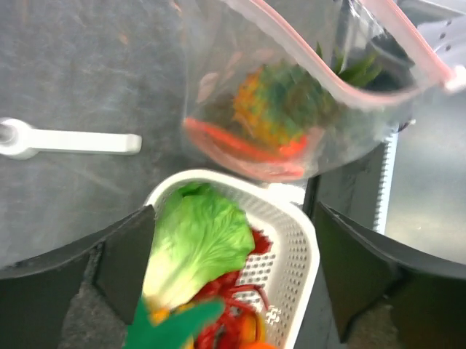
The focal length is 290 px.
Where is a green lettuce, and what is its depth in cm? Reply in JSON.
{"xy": [202, 243], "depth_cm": 35.4}
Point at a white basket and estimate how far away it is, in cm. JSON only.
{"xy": [285, 270], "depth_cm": 43.6}
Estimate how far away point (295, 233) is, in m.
0.413
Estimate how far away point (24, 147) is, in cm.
42.0
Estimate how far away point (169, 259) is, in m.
0.350
